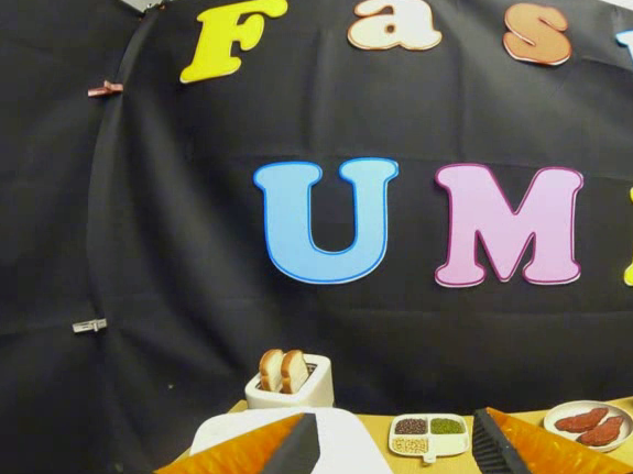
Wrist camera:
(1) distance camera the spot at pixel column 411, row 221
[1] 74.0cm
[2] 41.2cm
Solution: 1
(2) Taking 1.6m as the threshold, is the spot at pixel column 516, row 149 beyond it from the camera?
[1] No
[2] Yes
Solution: 1
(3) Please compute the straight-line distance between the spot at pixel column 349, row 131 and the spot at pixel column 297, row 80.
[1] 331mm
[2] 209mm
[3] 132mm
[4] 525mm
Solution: 2
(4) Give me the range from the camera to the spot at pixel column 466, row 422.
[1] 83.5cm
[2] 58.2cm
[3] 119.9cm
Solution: 2
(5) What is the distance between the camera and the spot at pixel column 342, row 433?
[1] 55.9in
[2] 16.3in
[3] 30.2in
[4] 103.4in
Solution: 2
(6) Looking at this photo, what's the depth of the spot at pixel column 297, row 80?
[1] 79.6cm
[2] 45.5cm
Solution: 1
